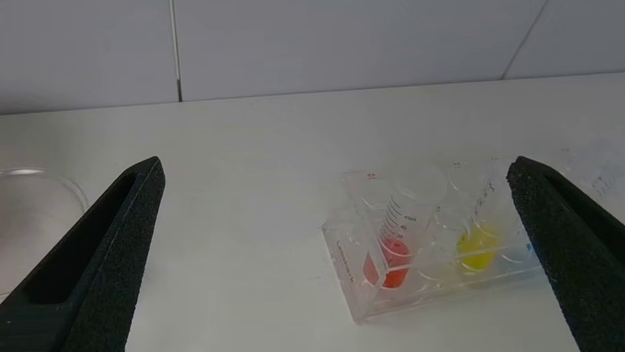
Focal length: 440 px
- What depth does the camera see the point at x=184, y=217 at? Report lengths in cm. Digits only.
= 36.0
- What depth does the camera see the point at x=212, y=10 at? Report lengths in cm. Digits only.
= 38.0
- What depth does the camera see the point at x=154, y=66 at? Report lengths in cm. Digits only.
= 40.5
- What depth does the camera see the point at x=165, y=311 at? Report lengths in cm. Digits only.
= 31.0
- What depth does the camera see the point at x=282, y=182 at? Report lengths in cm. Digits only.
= 39.8
